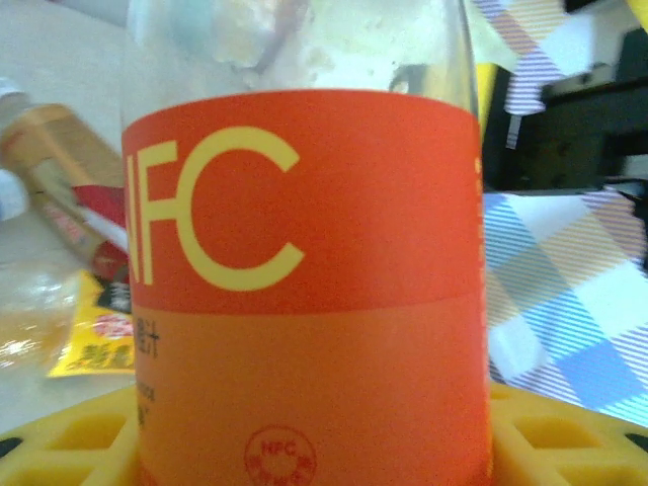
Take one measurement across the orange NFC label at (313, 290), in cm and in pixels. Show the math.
True size ~ 4.6 cm
Edge pixels: (132, 297), (482, 284)
Size in pixels = sqrt((482 - 132)**2 + (297 - 284)**2) = 350 px
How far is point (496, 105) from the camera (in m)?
0.206
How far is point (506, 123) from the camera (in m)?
0.210
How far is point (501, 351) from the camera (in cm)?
69.1
